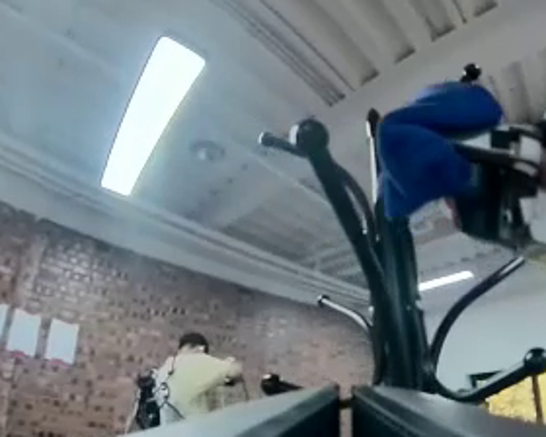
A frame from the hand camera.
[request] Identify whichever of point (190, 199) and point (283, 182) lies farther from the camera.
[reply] point (190, 199)
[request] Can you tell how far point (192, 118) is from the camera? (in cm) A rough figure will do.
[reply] 192
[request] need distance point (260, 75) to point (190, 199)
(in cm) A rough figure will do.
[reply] 149
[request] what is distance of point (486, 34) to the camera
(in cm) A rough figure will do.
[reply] 103
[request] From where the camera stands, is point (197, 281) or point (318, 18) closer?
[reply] point (318, 18)
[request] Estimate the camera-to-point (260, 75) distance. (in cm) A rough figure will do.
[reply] 161
